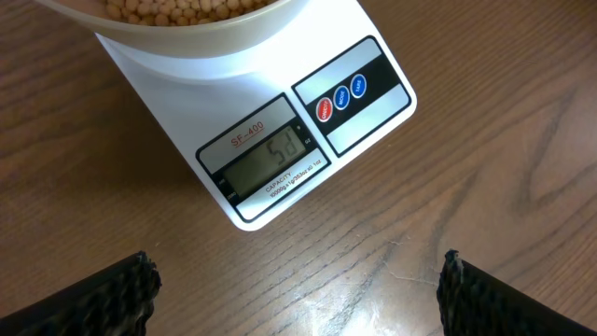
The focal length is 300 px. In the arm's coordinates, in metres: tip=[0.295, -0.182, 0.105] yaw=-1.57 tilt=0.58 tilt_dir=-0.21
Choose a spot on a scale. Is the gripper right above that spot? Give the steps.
Scale: at (272, 88)
Spot straight below the gripper: (275, 236)
Error right in the image ≈ -0.005 m
Error up in the image ≈ 0.095 m
Image right, in the arm's axes = (cos(yaw), sin(yaw)) = (cos(-1.57), sin(-1.57)) = (0.001, -1.000)
Image up, in the arm's axes = (-sin(yaw), cos(yaw)) = (1.000, 0.001)
Move = error right * image right + error up * image up = -0.005 * (0.001, -1.000) + 0.095 * (1.000, 0.001) = (0.095, 0.005) m
Goal = tip + move = (0.295, -0.182) + (0.095, 0.005) = (0.390, -0.177) m
Distance to move = sqrt(0.095^2 + 0.005^2) = 0.095 m
Lined up (within 0.02 m)? 0.095 >= 0.02, so no
